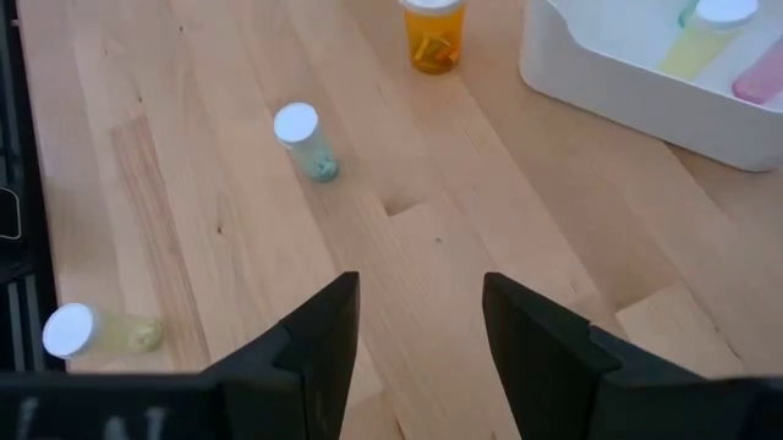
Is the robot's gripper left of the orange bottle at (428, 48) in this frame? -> yes
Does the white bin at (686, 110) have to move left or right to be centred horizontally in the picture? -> left
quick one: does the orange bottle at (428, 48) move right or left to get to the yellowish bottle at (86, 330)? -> left
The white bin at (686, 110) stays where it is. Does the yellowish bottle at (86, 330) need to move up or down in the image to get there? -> up
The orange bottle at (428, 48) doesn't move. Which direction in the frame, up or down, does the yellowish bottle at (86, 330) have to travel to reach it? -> up
